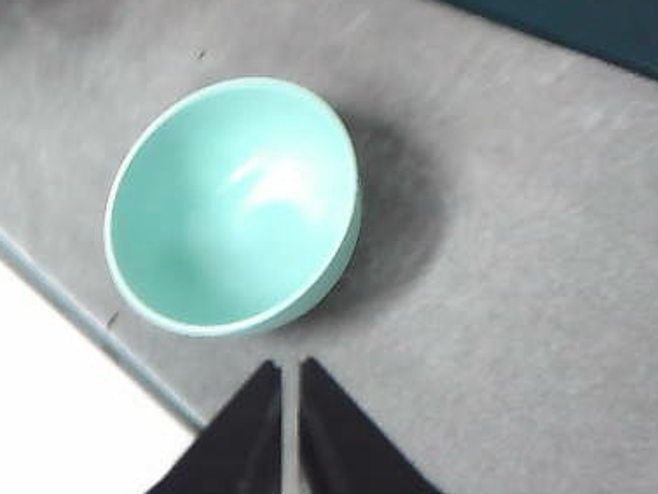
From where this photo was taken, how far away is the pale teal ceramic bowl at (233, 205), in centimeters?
39.6 centimeters
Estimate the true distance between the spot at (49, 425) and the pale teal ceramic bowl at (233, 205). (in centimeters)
14.3 centimeters
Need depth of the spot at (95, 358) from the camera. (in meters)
0.400 meters
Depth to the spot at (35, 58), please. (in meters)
0.490 meters
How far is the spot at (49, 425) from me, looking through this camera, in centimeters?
39.5 centimeters
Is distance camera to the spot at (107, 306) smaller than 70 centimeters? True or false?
True
